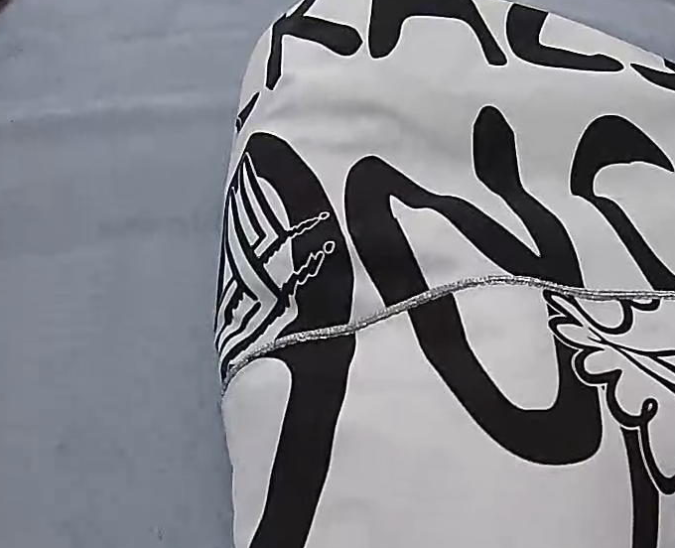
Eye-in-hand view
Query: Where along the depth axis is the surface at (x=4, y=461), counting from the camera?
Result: ~0.191m
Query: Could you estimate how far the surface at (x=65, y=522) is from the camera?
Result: ~0.179m
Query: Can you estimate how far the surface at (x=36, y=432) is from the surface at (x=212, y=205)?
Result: ~0.127m
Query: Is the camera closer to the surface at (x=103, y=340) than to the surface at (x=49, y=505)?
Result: no
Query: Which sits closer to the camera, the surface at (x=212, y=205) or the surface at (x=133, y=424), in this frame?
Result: the surface at (x=133, y=424)
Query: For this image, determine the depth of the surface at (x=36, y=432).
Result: ~0.199m
